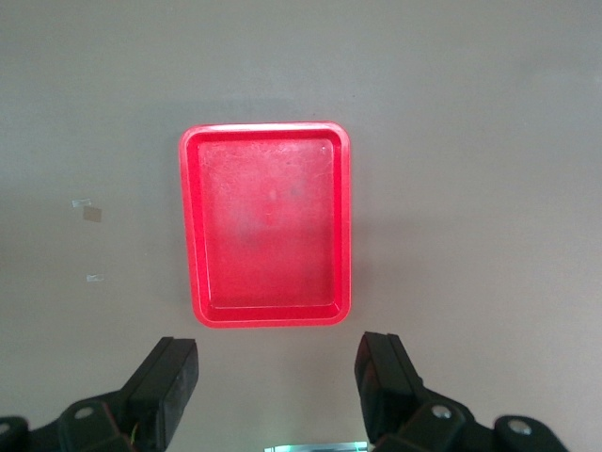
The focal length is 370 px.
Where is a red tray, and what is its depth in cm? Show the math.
Position in the image: (266, 185)
Endpoints: (264, 124), (269, 325)
Span in pixels = sqrt((269 - 264)^2 + (325 - 124)^2) = 201 px
Real span: about 32.7 cm
Depth = focal length * real span / span in pixels = 370 * 32.7 / 201 = 60.2 cm
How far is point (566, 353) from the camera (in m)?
0.658
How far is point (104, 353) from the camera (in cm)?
65.6
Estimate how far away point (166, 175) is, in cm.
59.5
